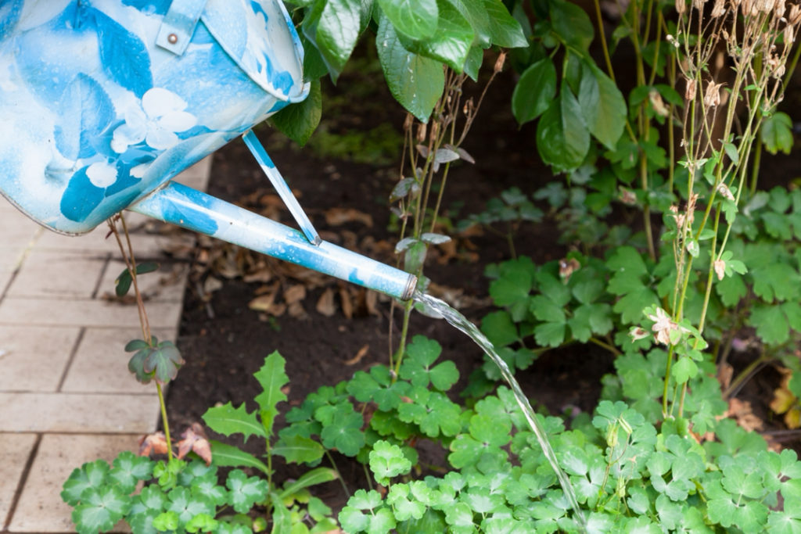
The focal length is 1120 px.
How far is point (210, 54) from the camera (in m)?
0.81
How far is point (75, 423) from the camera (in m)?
1.36
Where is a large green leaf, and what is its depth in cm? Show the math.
Position in the image: (408, 73)
Endpoints: (378, 25), (432, 109)
Span in pixels = √((432 - 378)² + (109 - 25)²) = 100 px
Physical span ≈ 7.7 cm
Depth = focal length × physical span / span in pixels = 1120 × 7.7 / 100 = 86.2 cm
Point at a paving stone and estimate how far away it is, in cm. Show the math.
Position in the image: (107, 362)
Endpoints: (61, 389), (174, 330)
Span in pixels = √((174 - 61)² + (389 - 330)²) = 127 px
Physical span ≈ 16.8 cm
Depth = focal length × physical span / span in pixels = 1120 × 16.8 / 127 = 148.2 cm
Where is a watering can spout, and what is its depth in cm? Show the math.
Position in the image: (270, 239)
Endpoints: (147, 196), (414, 288)
Span in pixels = √((414 - 147)² + (288 - 196)²) = 282 px
Physical span ≈ 23.0 cm
Depth = focal length × physical span / span in pixels = 1120 × 23.0 / 282 = 91.3 cm
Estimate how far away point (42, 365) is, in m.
1.46
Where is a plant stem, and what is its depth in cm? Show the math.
Position in the image: (164, 421)
Endpoints: (157, 381), (170, 459)
Span in pixels = √((170 - 157)² + (459 - 381)²) = 79 px
Physical span ≈ 8.1 cm
Depth = focal length × physical span / span in pixels = 1120 × 8.1 / 79 = 114.8 cm
